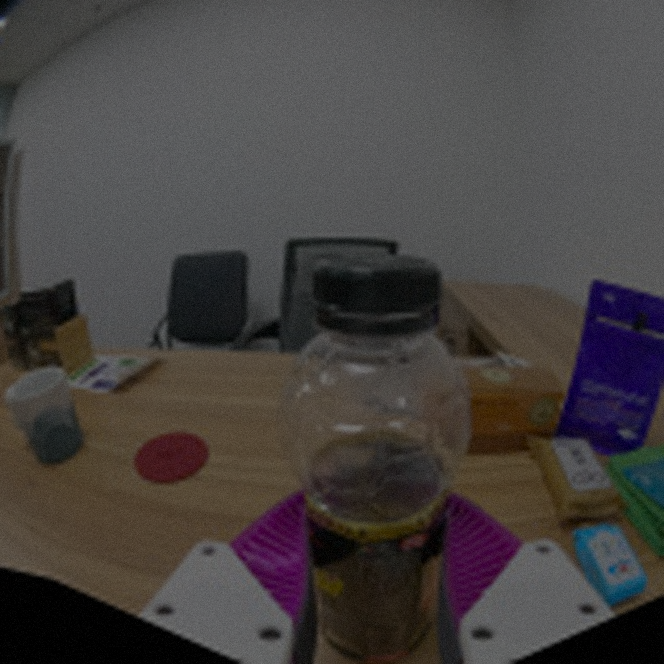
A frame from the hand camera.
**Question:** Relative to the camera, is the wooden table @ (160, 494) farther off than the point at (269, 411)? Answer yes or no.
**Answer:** no

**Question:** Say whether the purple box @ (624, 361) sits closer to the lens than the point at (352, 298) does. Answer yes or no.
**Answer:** no

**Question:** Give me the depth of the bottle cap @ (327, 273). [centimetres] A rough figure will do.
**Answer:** 9 cm

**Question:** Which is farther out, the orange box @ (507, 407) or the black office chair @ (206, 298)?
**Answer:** the black office chair

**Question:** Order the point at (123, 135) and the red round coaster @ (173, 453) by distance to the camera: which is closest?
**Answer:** the red round coaster @ (173, 453)

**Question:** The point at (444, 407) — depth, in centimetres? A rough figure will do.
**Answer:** 9 cm

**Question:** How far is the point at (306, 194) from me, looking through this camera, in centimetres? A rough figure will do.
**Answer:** 162 cm

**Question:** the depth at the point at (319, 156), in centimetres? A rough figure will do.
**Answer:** 156 cm

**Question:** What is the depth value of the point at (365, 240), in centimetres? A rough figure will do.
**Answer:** 135 cm

